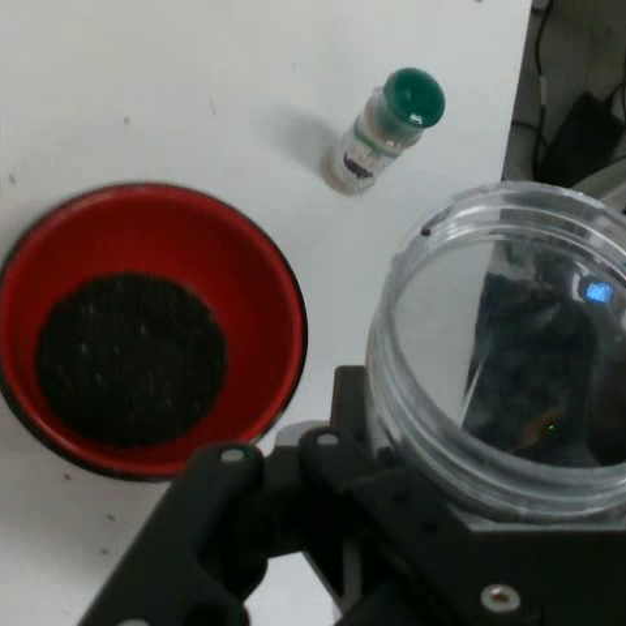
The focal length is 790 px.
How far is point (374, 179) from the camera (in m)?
0.509
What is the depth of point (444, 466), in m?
0.147
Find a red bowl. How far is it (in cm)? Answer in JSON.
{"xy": [144, 326], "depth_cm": 43.5}
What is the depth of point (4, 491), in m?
0.406
